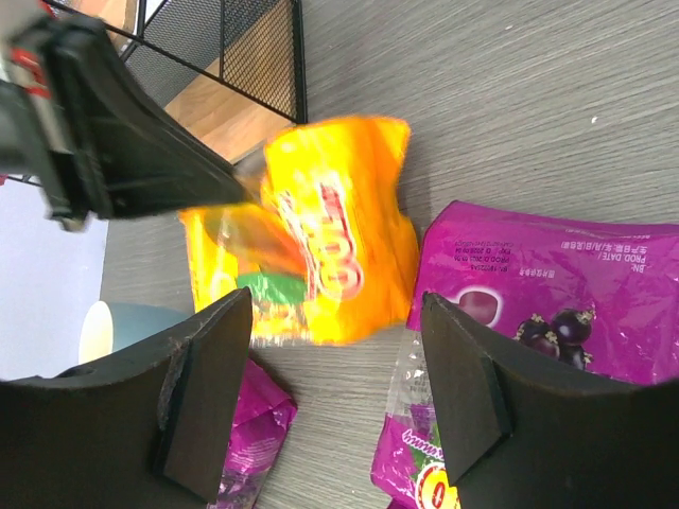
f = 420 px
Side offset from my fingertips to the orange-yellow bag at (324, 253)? 0.007 m to the left
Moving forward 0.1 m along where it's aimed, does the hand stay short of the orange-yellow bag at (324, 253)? No
